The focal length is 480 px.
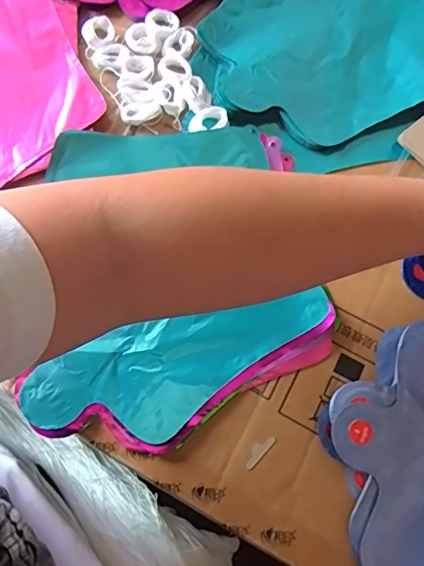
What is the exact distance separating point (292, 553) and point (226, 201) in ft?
0.777

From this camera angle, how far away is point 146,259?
0.217 meters

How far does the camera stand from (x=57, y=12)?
428mm

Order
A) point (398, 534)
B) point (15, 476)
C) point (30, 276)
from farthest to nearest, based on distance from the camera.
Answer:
point (15, 476) → point (398, 534) → point (30, 276)

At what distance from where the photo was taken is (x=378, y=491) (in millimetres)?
324

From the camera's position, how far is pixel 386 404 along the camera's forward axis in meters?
0.334

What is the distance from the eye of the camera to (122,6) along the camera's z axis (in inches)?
17.28

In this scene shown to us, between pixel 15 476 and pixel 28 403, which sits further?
pixel 15 476

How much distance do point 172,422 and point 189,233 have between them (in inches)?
6.43

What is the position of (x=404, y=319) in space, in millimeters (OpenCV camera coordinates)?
(144, 26, 366)

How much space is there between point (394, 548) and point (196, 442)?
0.459 ft

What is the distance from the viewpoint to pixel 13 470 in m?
0.411

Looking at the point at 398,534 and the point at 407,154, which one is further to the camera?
the point at 407,154

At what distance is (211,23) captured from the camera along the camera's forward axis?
1.390ft

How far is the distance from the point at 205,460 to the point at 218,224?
0.607ft

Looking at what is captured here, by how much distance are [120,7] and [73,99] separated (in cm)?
12.0

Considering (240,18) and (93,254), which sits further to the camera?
(240,18)

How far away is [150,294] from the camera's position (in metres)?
0.238

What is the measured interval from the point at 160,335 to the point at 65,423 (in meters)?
0.087

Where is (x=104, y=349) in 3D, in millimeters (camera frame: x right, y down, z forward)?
(-78, 47, 342)

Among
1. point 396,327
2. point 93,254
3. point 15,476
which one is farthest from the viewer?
point 15,476

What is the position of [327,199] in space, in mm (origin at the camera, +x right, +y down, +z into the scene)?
(59, -43, 244)

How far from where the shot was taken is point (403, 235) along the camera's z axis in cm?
27.5
